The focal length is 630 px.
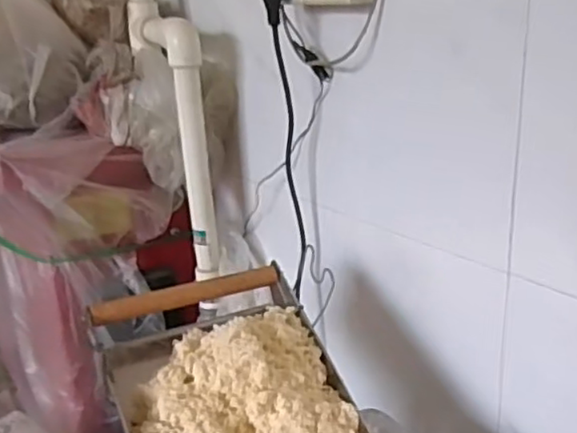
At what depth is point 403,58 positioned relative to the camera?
25.20 inches

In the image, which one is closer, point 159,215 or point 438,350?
point 438,350

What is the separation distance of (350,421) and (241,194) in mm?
493

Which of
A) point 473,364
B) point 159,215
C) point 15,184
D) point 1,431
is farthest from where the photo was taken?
point 1,431

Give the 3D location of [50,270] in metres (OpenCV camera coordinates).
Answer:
(-0.321, 0.075, 0.931)

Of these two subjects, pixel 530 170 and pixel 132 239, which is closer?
pixel 530 170

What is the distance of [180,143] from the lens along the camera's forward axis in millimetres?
875

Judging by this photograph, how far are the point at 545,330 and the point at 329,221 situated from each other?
1.067 ft

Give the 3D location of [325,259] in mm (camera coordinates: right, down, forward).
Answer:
(49, 56, 811)

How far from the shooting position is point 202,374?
557 millimetres

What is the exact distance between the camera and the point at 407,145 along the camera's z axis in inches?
25.75

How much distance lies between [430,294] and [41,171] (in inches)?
19.78

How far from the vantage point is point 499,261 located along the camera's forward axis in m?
0.574

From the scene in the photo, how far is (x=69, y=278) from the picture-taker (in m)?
0.935

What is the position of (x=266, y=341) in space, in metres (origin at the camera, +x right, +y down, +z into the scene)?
(-0.018, 0.115, 0.588)

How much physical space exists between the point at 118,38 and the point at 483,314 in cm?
63.7

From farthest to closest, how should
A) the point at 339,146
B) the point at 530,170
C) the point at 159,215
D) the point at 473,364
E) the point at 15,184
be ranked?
the point at 159,215
the point at 15,184
the point at 339,146
the point at 473,364
the point at 530,170

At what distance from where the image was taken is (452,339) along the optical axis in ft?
2.157

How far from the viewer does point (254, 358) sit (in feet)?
1.794

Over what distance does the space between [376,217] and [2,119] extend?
479 millimetres

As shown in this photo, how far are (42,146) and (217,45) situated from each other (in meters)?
0.261

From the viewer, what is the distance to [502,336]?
0.592 metres

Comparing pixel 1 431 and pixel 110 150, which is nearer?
pixel 110 150
